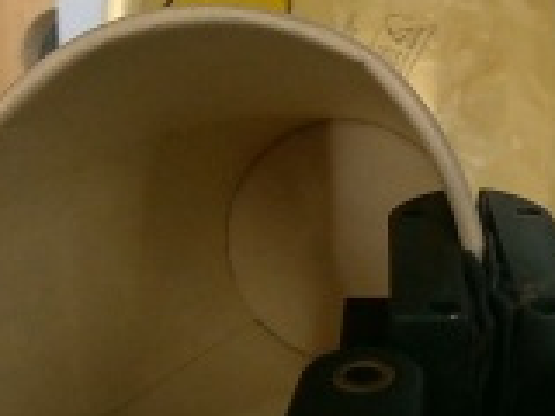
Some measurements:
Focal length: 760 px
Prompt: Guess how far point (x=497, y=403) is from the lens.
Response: I'd estimate 3.1 inches.

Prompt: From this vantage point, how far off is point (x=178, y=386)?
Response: Roughly 5.9 inches.

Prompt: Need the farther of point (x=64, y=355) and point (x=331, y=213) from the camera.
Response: Point (x=331, y=213) is further away.

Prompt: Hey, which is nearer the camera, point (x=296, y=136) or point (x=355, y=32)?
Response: Point (x=296, y=136), I think.

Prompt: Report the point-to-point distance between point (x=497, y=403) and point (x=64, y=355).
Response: roughly 2.8 inches

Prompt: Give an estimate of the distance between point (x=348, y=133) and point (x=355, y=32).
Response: Around 7.5 inches, point to point.

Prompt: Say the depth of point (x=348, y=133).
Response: I'd estimate 6.5 inches.

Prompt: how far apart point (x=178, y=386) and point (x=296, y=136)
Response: I get 2.3 inches.

